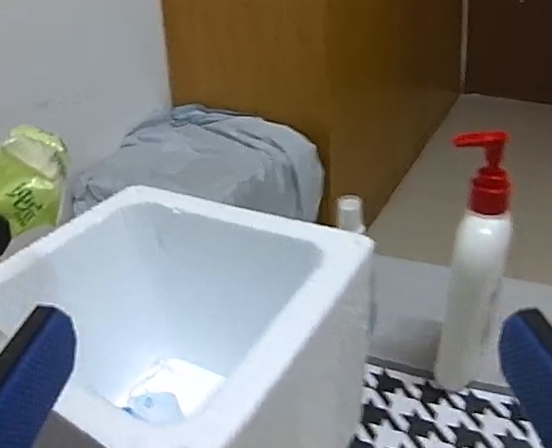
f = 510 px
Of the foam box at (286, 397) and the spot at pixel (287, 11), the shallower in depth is the foam box at (286, 397).
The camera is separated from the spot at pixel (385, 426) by 33.9 centimetres.
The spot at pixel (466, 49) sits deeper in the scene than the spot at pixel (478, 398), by 303.2 centimetres.
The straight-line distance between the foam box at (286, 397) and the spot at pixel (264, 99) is 138.1 centimetres.
